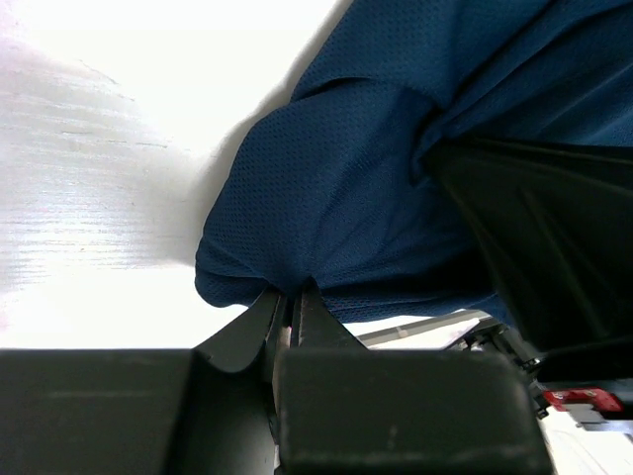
Estimate how far from the lens the cloth at [326, 198] is. Roughly is fine. Answer: About 122 mm
Need to know if point [35, 372] is further from the camera than point [453, 44]. Answer: No
Find the real distance, not the image one, between the cloth at [326, 198] and point [592, 207]. Roughly is fine. Answer: About 75 mm
Of point [592, 207] and point [364, 193], is the latter farther from the camera? Answer: Yes
Out of point [443, 220] and point [528, 48], which one is the farther away? Answer: Point [443, 220]
